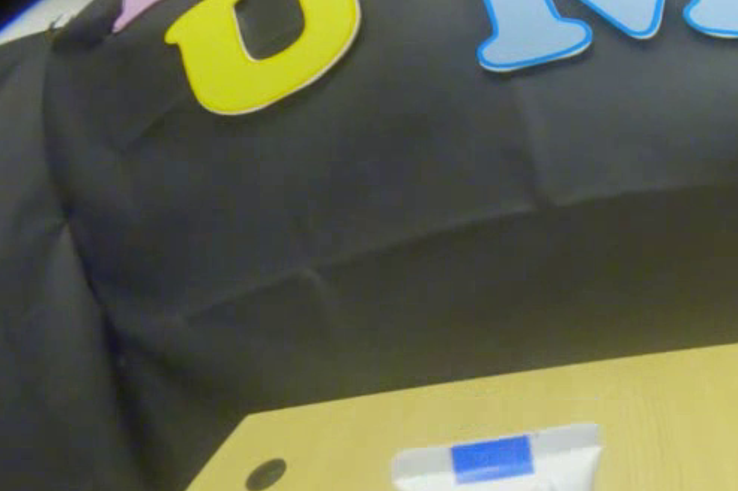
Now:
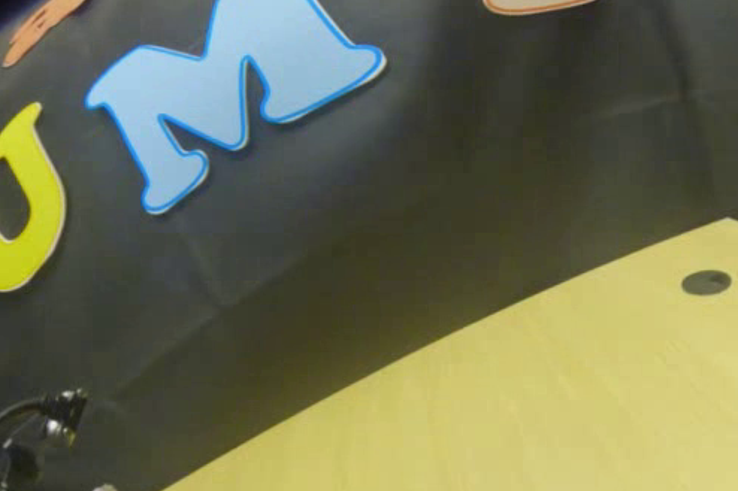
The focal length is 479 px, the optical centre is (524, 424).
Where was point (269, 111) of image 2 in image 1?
[694, 16]
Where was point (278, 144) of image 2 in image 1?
[693, 53]
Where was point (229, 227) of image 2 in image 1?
[599, 115]
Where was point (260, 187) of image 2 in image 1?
[656, 88]
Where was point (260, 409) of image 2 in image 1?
[528, 343]
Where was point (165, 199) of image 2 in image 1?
[513, 58]
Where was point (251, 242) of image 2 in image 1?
[622, 143]
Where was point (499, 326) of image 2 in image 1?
out of view
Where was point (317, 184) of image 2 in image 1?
[728, 113]
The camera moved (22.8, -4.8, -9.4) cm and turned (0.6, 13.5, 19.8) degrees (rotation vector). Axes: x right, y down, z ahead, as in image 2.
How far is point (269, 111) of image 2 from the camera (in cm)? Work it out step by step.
Same point in image 1: (694, 16)
Lens distortion: too large to triangulate
Depth by eye ≈ 37.1 cm
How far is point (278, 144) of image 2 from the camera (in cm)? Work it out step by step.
Same point in image 1: (693, 53)
Lens distortion: too large to triangulate
Depth by eye ≈ 40.4 cm
